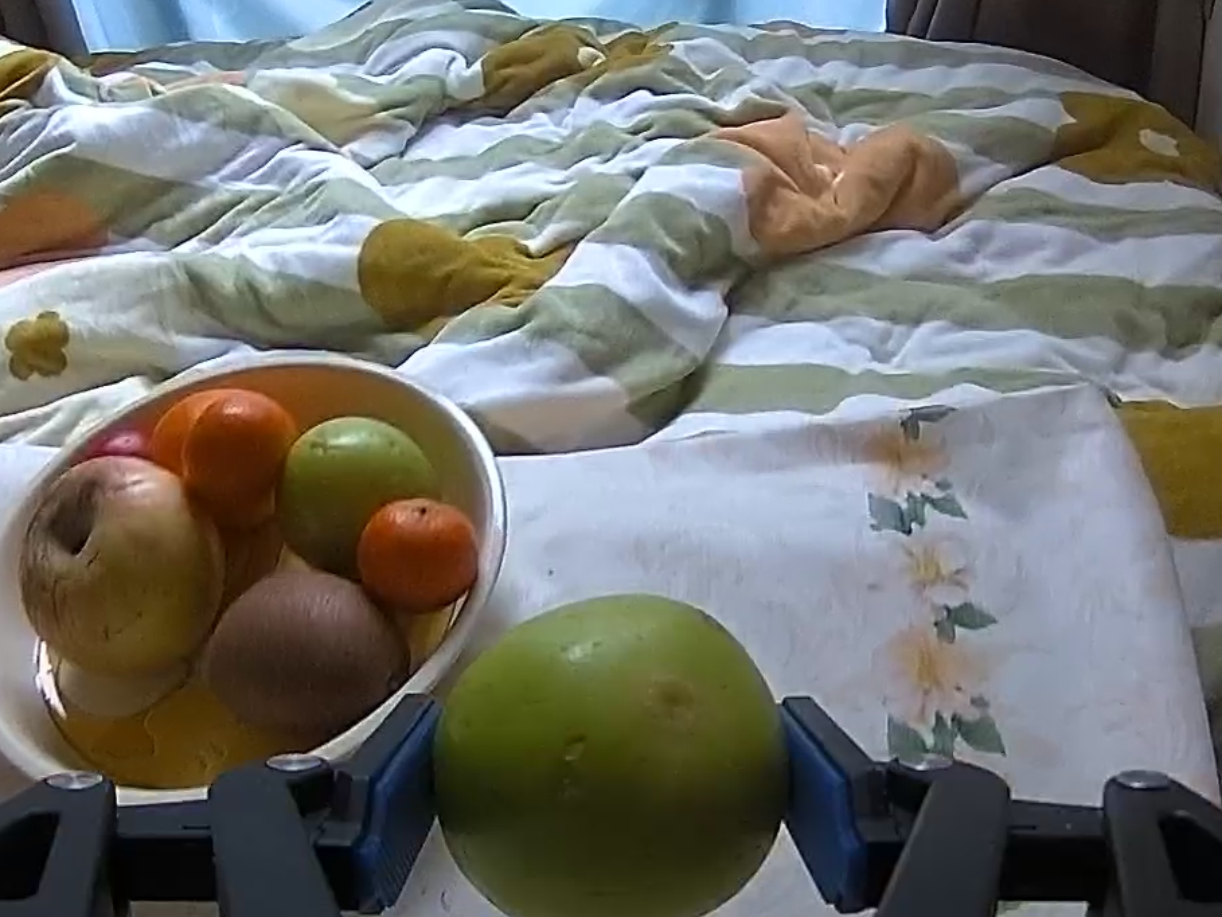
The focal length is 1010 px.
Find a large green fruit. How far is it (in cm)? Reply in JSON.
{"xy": [613, 777], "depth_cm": 11.1}
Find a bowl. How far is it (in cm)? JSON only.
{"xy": [0, 656], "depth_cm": 29.1}
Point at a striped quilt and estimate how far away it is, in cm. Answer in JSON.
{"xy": [46, 237], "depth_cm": 84.6}
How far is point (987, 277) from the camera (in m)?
0.74
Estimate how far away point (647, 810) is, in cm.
11.1
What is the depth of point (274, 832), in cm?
8.3
